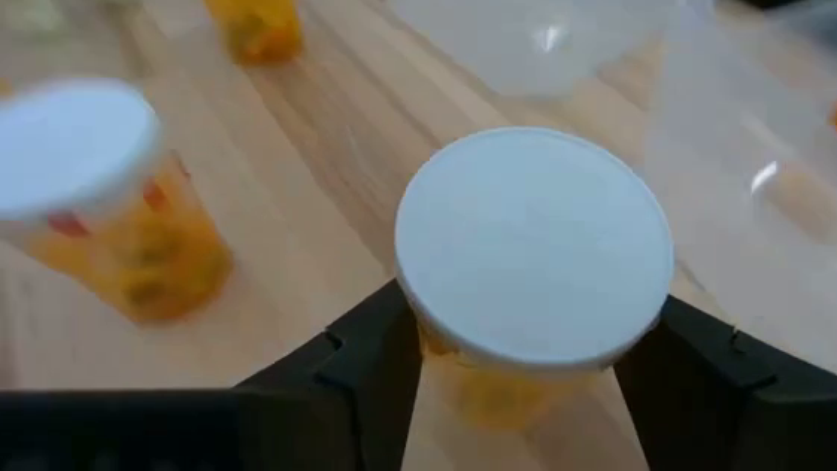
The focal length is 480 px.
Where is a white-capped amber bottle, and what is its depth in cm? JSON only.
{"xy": [533, 257], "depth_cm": 7.7}
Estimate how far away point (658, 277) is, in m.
0.08
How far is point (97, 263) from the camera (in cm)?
12.5
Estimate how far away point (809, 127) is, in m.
0.23
